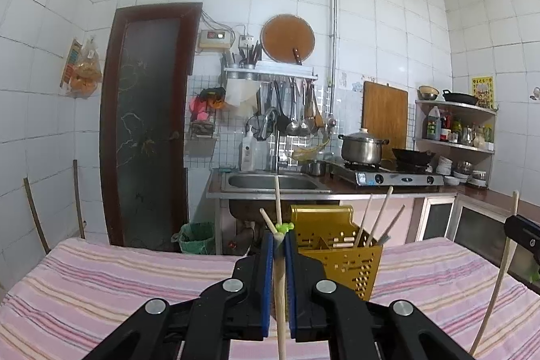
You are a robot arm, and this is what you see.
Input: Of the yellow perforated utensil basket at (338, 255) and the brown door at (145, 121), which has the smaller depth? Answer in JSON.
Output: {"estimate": "yellow perforated utensil basket"}
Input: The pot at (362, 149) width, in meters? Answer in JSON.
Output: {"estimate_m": 0.23}
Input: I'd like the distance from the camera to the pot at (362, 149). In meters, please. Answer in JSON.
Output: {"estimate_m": 1.33}
